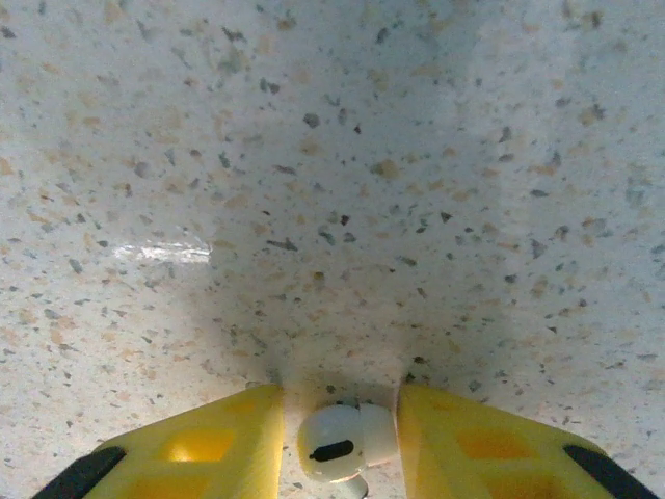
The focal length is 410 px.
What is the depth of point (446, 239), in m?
0.07
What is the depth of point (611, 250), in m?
0.07
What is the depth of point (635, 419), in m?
0.09
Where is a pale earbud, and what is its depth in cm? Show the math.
Location: (343, 439)
Edges: (299, 453), (397, 449)
Span in the image = √((397 - 299)² + (453 - 449)²) = 98 px
True span ≈ 2.1 cm
Depth = focal length × true span / span in the image = 410 × 2.1 / 98 = 8.8 cm
